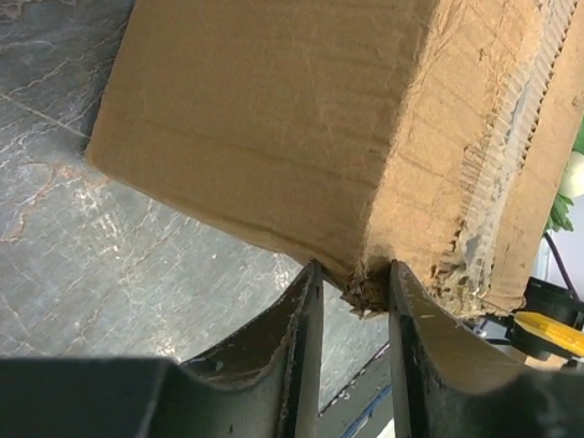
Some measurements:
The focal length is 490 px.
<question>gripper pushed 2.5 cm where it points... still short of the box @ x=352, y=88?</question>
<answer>Yes.</answer>
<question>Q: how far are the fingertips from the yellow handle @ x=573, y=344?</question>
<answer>95 mm.</answer>
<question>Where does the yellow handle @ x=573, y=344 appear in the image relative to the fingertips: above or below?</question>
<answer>Below.</answer>
